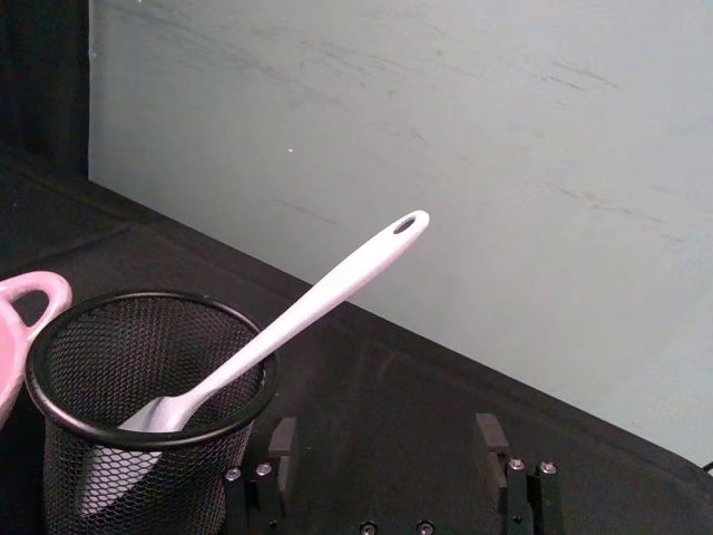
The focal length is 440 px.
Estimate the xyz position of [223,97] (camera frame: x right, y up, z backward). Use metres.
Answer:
(-0.226, 0.291, -0.745)

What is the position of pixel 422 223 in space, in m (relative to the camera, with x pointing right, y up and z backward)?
(0.028, 0.018, -0.182)

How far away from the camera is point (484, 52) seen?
0.604 meters

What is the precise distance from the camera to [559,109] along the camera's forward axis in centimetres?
60.3

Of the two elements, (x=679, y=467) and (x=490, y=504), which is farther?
(x=679, y=467)

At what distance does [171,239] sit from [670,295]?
27.19 inches

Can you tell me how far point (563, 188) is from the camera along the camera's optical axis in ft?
2.095

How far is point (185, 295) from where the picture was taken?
20.7cm

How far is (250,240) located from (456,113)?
0.432 meters

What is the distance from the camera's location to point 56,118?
0.790m

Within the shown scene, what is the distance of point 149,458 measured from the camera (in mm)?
146

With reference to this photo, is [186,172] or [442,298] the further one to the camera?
[186,172]

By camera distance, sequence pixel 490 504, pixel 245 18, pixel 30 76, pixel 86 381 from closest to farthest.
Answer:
1. pixel 86 381
2. pixel 490 504
3. pixel 245 18
4. pixel 30 76

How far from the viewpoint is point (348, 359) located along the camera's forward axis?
14.60 inches

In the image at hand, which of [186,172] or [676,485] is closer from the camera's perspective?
[676,485]

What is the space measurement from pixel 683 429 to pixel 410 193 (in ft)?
1.962

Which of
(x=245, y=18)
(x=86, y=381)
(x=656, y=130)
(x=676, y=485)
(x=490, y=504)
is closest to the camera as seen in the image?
(x=86, y=381)

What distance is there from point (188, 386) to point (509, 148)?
569mm

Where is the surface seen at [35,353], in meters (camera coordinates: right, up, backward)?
(-0.115, -0.031, -0.156)

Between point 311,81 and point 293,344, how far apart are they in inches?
19.01

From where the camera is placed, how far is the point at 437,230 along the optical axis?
71.6cm

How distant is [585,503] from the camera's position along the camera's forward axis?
12.46 inches

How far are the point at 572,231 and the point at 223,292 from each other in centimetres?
52.2
